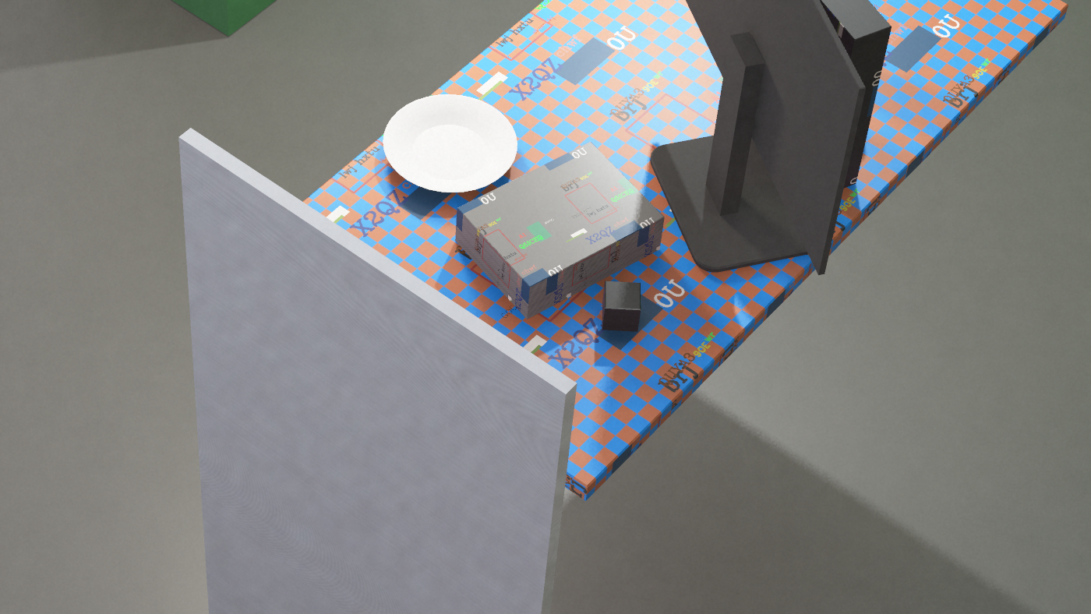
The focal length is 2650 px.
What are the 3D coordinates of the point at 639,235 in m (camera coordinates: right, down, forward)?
(0.117, -0.089, 3.300)

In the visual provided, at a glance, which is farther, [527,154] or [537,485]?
[527,154]

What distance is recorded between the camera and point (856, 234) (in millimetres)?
4516

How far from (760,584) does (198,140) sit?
1.373 meters

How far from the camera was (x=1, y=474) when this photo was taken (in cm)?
408.8

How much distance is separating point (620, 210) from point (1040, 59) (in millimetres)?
1743

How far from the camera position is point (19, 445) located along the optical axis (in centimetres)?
412.5

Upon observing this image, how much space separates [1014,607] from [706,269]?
1.017 meters

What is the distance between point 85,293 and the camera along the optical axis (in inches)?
170.39

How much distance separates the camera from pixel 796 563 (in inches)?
160.44

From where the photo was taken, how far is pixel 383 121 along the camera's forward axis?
4.615 metres

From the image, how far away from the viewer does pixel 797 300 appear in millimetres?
4415

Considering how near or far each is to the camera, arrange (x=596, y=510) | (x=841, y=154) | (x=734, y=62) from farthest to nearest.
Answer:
1. (x=596, y=510)
2. (x=734, y=62)
3. (x=841, y=154)

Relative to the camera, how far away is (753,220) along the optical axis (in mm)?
3384

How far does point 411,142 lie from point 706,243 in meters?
0.410

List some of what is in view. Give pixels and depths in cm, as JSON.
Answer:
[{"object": "box", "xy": [559, 229], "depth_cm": 328.2}, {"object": "plate", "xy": [450, 143], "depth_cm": 344.4}]

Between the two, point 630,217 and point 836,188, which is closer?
point 836,188

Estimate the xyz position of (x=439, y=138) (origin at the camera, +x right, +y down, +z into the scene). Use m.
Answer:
(-0.138, -0.220, 3.449)
